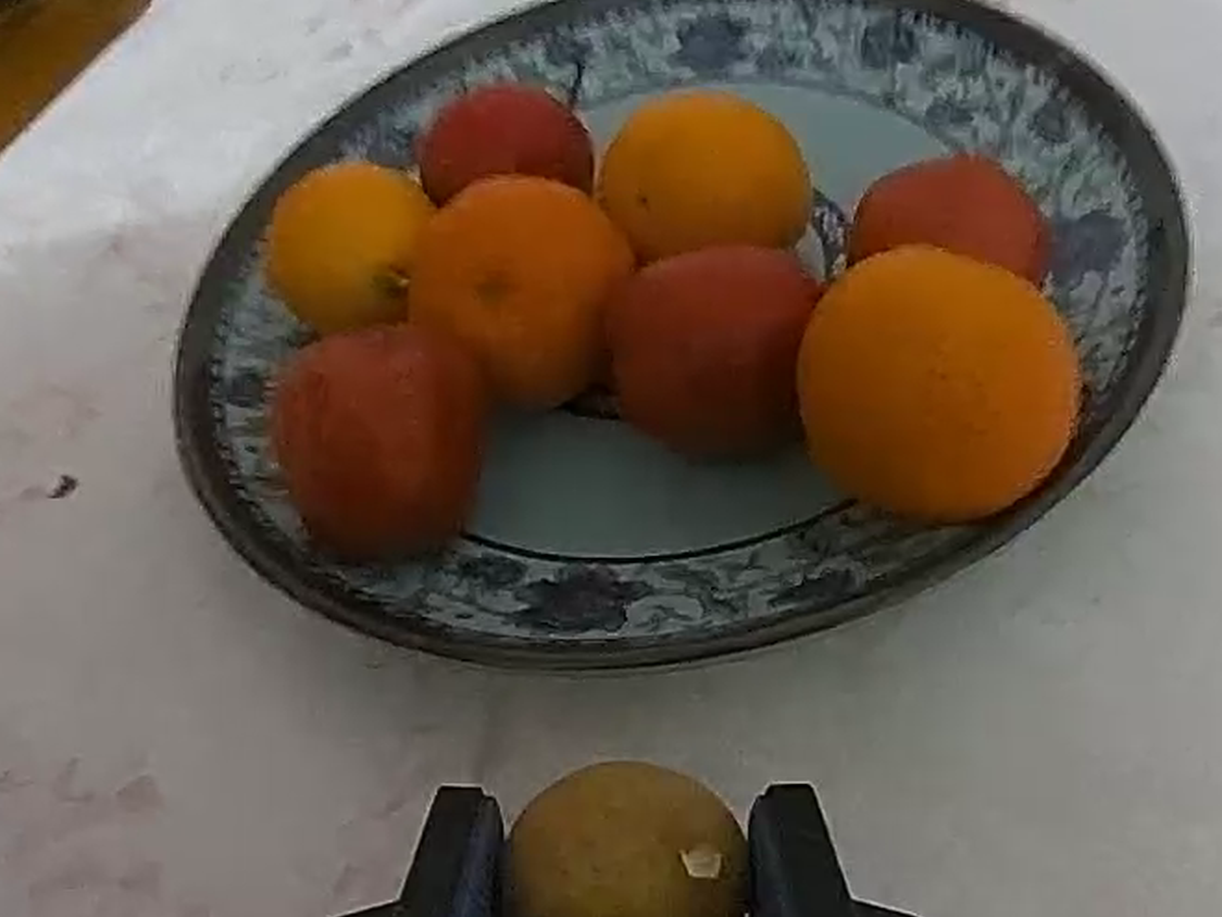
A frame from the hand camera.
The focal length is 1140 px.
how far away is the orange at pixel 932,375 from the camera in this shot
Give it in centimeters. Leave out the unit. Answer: 13.1
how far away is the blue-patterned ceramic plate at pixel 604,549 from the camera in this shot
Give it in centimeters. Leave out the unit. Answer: 16.6
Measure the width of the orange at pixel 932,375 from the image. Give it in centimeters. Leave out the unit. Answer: 3.5
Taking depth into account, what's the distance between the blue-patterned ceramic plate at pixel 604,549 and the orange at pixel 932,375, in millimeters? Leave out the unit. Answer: 57
